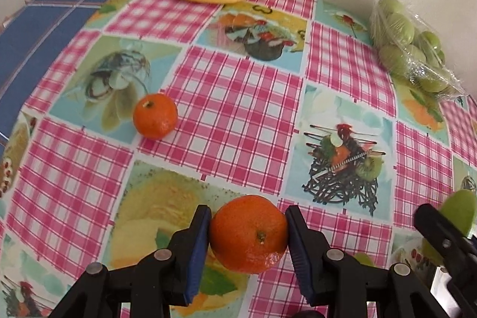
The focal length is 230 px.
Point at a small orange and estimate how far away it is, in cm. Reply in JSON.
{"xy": [247, 231], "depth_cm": 10.1}
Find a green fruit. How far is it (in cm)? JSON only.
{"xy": [400, 29], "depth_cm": 21.2}
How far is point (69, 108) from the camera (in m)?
0.178
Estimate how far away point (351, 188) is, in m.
0.193
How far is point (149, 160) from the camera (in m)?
0.175
